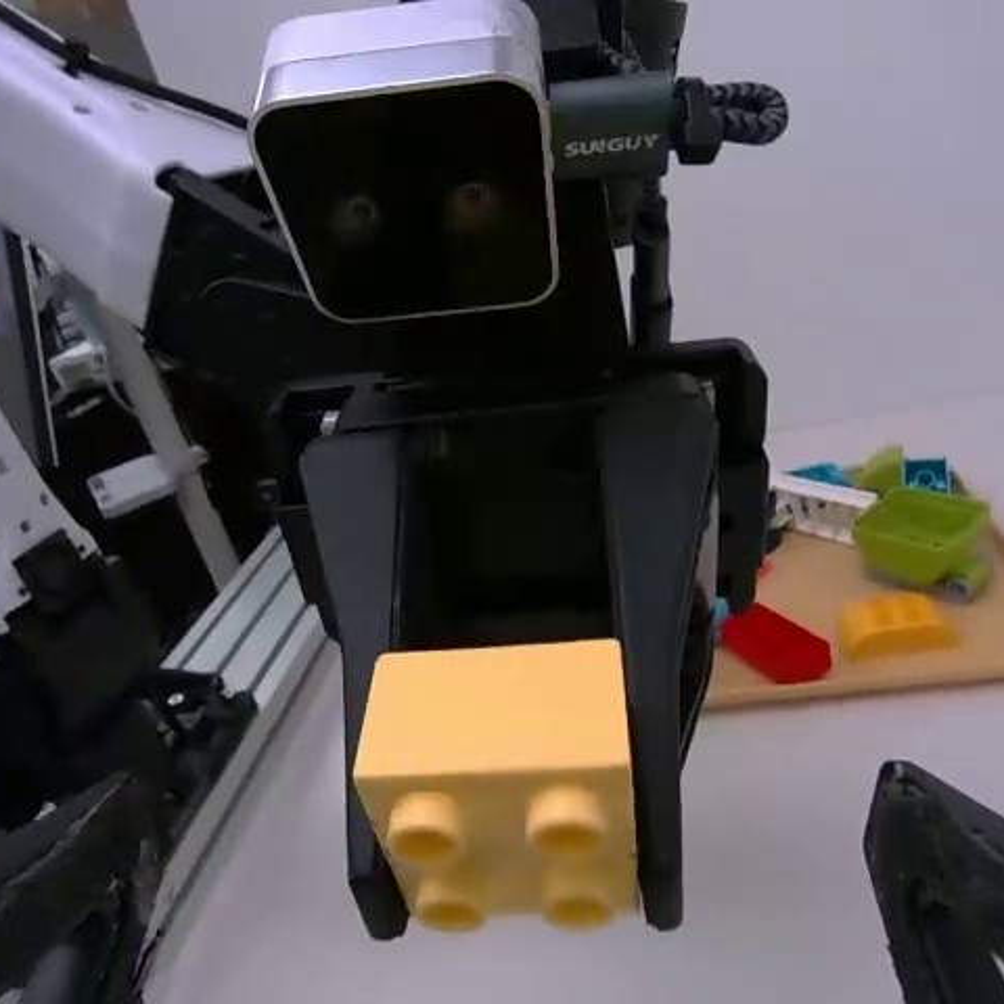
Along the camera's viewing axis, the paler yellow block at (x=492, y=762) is 9 cm out.
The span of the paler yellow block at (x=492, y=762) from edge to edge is 3 cm.
